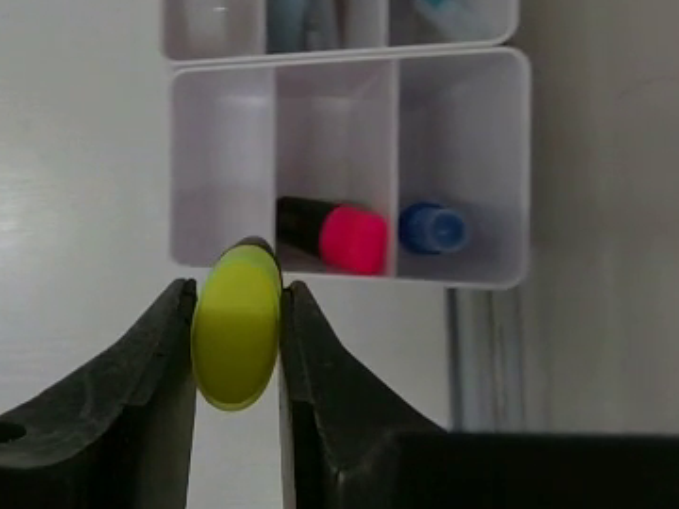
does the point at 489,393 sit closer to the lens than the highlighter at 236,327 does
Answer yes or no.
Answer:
no
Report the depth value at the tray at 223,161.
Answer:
0.41 metres
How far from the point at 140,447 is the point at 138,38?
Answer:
0.37 metres
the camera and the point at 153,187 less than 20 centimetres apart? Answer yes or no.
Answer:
no
